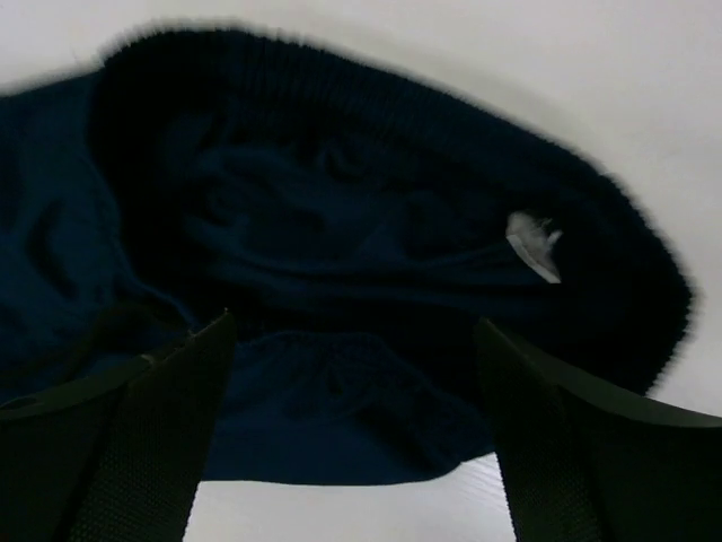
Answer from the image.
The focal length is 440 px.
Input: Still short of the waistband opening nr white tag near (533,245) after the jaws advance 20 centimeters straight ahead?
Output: no
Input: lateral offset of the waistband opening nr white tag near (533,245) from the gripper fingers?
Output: 83 millimeters to the right, more or less.
